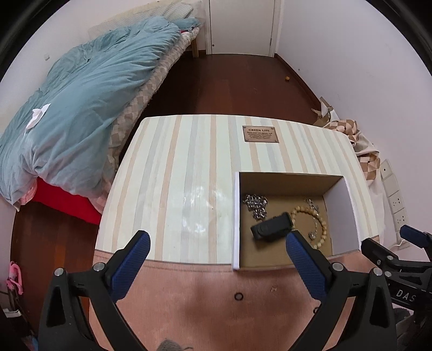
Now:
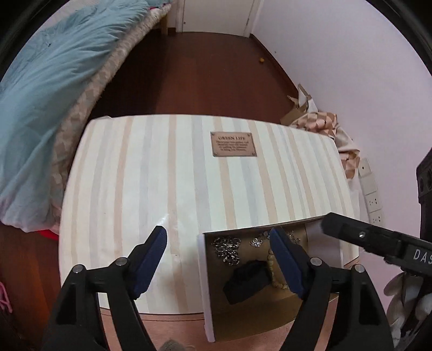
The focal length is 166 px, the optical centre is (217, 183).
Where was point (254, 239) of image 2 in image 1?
[278, 201]
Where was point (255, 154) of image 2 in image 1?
[277, 141]
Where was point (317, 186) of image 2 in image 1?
[331, 168]
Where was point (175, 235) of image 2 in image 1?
[213, 194]
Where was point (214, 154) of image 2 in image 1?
[245, 140]
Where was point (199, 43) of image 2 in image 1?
[229, 64]
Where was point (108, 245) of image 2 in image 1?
[155, 201]
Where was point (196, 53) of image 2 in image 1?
[227, 74]
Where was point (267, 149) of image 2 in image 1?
[287, 138]
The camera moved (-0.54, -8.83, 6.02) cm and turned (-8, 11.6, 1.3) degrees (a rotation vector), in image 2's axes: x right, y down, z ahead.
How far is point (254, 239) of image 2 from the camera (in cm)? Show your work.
In image 1: (278, 201)
Lens distortion: small
Without the rotation = (278, 201) rotated by (8, -11.6, -1.3) degrees = (242, 176)
Disparity in y = 176 - 239 = -63 px
Pixels from centre = 176 - 183 = -7 px
Depth = (focal length * move down - pixels from centre * move ahead) / disparity = (166 * (-8.83) - (-7) * 6.02) / (-63) = (-1465.78 - (-42.14)) / (-63) = -1423.64 / (-63) = 22.6 cm
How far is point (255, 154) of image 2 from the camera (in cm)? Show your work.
In image 1: (277, 141)
Lens distortion: too large to triangulate
Depth by eye ~ 27.1 cm
